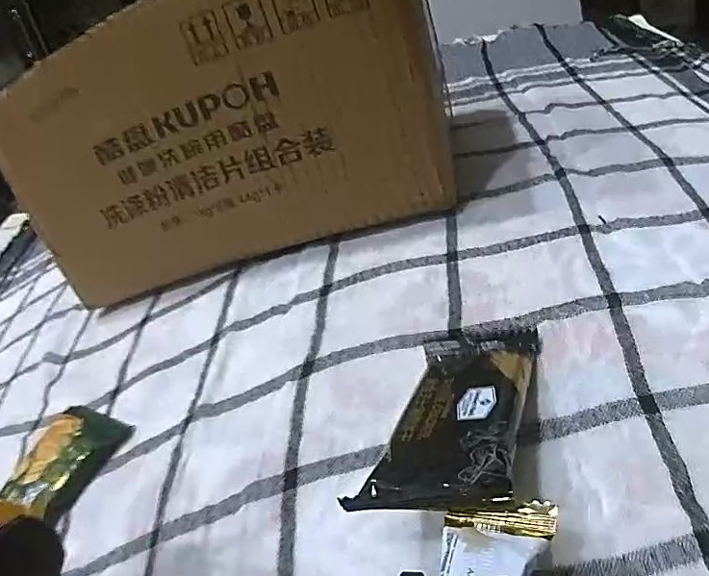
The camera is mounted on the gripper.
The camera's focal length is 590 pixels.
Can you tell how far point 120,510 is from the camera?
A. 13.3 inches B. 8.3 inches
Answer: B
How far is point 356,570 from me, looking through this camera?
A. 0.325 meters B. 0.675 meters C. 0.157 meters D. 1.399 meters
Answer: C
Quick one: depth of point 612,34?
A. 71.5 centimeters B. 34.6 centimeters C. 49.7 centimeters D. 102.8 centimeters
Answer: C
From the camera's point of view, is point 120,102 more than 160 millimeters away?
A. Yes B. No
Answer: A
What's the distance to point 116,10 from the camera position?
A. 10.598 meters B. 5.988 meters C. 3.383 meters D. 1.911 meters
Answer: C
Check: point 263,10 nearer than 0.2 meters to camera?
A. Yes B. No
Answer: B
